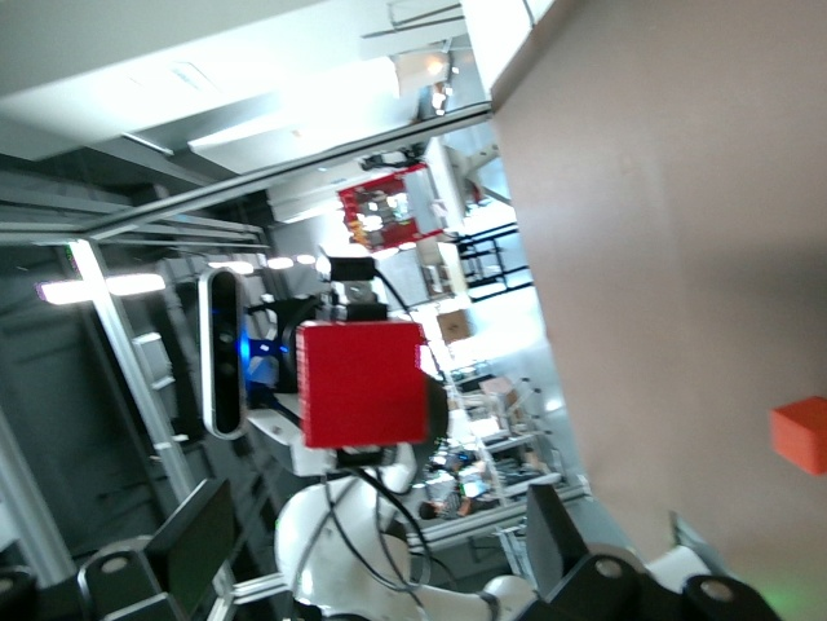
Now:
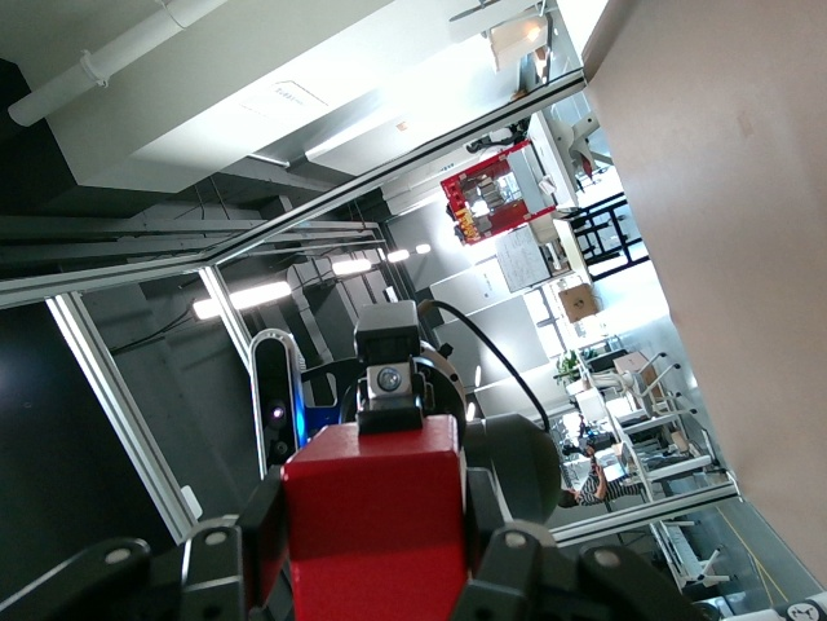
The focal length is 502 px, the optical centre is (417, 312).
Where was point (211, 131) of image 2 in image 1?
[88, 99]
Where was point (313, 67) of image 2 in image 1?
[216, 54]
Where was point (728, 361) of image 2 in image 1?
[590, 372]
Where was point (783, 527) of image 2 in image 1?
[621, 518]
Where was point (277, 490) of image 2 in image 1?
on the gripper
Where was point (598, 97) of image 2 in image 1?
[501, 129]
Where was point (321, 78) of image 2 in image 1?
[222, 67]
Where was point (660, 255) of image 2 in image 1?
[542, 277]
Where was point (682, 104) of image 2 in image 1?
[576, 143]
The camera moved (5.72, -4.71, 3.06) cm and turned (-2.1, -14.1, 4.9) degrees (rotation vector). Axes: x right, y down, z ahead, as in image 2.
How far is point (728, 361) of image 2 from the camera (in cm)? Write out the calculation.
In image 1: (590, 372)
Lens distortion: small
Without the rotation = (590, 372) rotated by (2.1, 14.1, -4.9) degrees = (748, 337)
Disparity in y = 337 - 361 = -24 px
Pixels from centre = 337 - 312 = 25 px
Depth = (focal length * move down - pixels from centre * move ahead) / disparity = (502 * (-4.71) - 25 * 3.06) / (-24) = (-2364.42 - 76.5) / (-24) = -2440.92 / (-24) = 101.7 cm
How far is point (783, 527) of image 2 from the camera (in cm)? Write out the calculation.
In image 1: (621, 518)
Lens distortion: small
Without the rotation = (621, 518) rotated by (2.1, 14.1, -4.9) degrees = (800, 500)
Disparity in y = 500 - 527 = -27 px
Pixels from centre = 500 - 312 = 188 px
Depth = (focal length * move down - pixels from centre * move ahead) / disparity = (502 * (-4.71) - 188 * 3.06) / (-27) = (-2364.42 - 575.28) / (-27) = -2939.7 / (-27) = 108.9 cm
